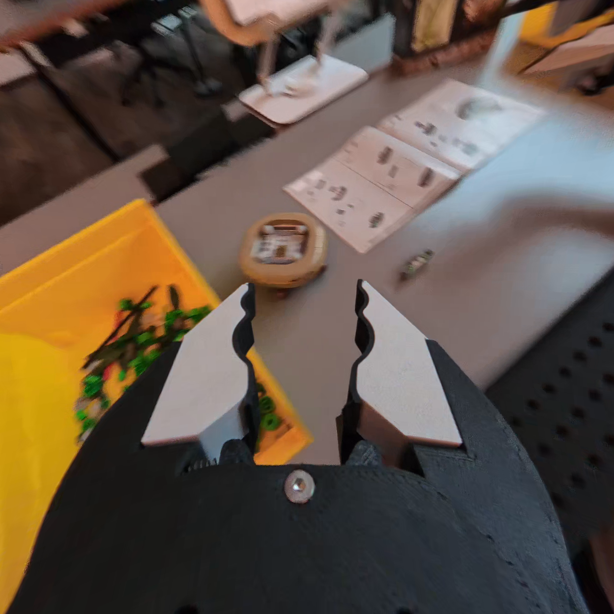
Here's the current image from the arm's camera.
**Question:** Please tell me the depth of point x=263, y=369 as seen from the camera.
a: 0.17 meters
b: 0.35 meters
**Answer:** a: 0.17 meters

**Question:** At what distance from the camera does point x=248, y=123 appear?
a: 0.50 meters
b: 1.01 meters
c: 4.00 meters
d: 2.00 meters
**Answer:** a: 0.50 meters

**Question:** Give me the depth of point x=89, y=183.
a: 0.28 meters
b: 0.49 meters
**Answer:** b: 0.49 meters

**Question:** I'd like the distance from the camera to point x=514, y=393.
a: 0.22 meters
b: 0.10 meters
**Answer:** a: 0.22 meters

**Question:** Which one's further back, point x=598, y=117 or point x=568, y=378?
a: point x=598, y=117
b: point x=568, y=378
**Answer:** a: point x=598, y=117

**Question:** Give the depth of point x=279, y=249 relative to the camera.
a: 0.29 meters
b: 0.08 meters
c: 0.15 meters
d: 0.04 meters
**Answer:** a: 0.29 meters

**Question:** Please estimate how far point x=279, y=249 lies from point x=568, y=378.
a: 1.64 meters
b: 0.52 meters
c: 0.29 meters
d: 0.92 meters
**Answer:** c: 0.29 meters

